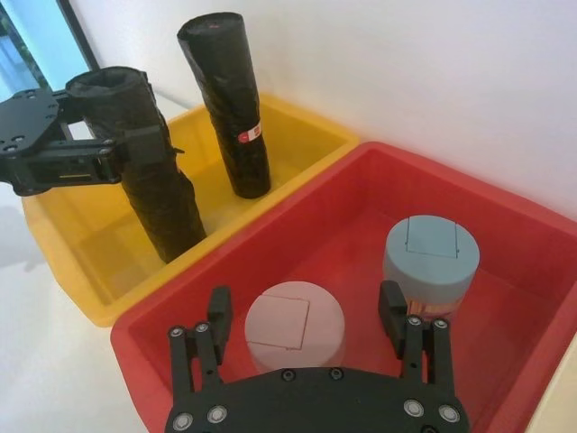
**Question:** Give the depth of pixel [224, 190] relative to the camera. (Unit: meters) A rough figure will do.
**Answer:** 0.37 meters.

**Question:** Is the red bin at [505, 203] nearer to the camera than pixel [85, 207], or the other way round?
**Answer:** The red bin at [505, 203].

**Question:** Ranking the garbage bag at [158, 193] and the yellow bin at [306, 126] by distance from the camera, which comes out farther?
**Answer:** The yellow bin.

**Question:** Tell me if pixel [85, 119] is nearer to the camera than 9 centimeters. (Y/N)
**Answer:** N.

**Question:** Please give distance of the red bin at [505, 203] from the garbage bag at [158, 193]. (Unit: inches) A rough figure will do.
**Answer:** 9 inches.

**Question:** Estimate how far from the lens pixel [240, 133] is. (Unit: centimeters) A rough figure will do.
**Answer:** 30 centimeters.

